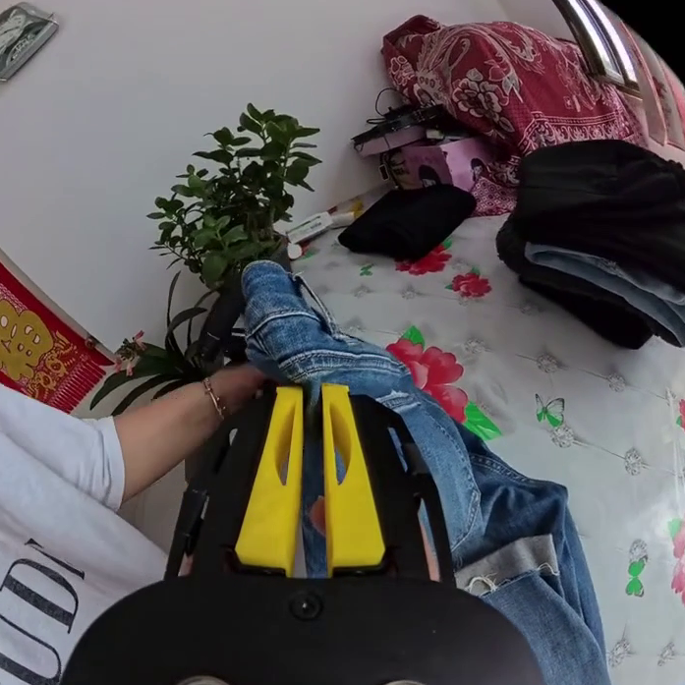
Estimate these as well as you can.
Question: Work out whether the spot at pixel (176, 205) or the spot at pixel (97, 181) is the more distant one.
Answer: the spot at pixel (97, 181)

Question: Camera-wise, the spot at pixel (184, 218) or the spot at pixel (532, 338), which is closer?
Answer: the spot at pixel (532, 338)

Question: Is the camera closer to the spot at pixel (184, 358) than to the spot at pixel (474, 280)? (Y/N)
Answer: N

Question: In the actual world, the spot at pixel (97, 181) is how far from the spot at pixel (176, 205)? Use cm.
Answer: approximately 57.7 centimeters

